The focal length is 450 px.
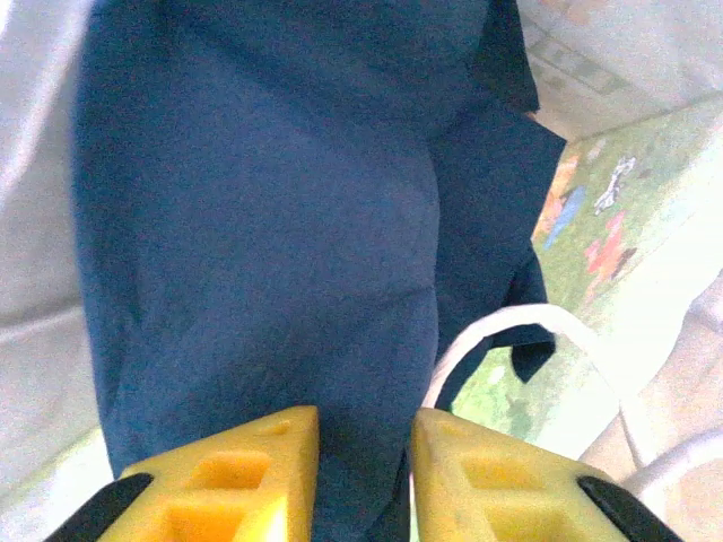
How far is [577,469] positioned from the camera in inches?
2.62

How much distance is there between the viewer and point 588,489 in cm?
6.1

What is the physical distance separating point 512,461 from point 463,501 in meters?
0.016

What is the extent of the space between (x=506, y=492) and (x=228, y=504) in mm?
38

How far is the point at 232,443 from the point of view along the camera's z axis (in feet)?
0.243

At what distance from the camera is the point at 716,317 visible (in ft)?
0.990

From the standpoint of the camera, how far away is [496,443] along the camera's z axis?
0.074m

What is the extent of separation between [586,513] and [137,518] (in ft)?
0.186

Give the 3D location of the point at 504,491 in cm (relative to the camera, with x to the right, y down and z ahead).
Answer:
(2.0, 3.1, 6.1)

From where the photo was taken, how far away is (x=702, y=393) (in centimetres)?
31.1

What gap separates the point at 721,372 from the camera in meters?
0.307

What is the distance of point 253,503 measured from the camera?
58 mm

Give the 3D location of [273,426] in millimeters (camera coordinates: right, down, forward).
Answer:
(-16, 29, 81)
